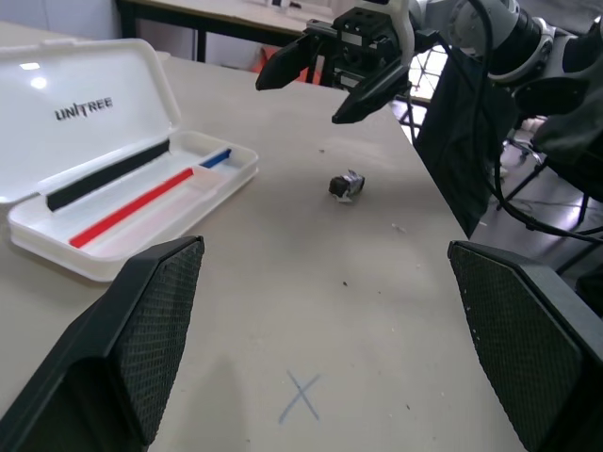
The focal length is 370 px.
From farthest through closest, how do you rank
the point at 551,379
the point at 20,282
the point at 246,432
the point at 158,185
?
the point at 158,185 → the point at 20,282 → the point at 246,432 → the point at 551,379

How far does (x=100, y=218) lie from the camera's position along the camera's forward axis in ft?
0.80

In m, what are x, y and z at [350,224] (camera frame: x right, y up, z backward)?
(0.042, 0.002, -0.315)

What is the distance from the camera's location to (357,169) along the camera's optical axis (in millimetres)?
414

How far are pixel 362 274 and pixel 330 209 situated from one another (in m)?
0.09

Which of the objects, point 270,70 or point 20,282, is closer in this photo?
point 20,282

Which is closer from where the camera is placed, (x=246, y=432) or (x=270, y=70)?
(x=246, y=432)

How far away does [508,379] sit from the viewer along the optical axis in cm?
7.5

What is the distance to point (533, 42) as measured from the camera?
1.106ft

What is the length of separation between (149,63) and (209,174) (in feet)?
0.39

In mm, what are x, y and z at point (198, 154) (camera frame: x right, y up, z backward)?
(-99, 70, -358)

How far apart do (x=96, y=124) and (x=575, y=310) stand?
31.8 cm

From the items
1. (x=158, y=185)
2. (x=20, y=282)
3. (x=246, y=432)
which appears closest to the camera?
(x=246, y=432)

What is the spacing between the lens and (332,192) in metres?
0.35

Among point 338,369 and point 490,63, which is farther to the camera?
point 490,63

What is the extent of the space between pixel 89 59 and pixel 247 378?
0.861 feet

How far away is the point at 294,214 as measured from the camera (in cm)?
31.1

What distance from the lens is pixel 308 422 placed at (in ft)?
0.54

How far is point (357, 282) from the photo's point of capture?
25.3cm

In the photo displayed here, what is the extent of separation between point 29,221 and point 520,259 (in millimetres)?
261

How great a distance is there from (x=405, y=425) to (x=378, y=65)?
25.9cm

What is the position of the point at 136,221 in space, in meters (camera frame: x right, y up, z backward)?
(-0.112, 0.004, -0.253)

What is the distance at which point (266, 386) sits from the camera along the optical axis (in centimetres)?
17.5
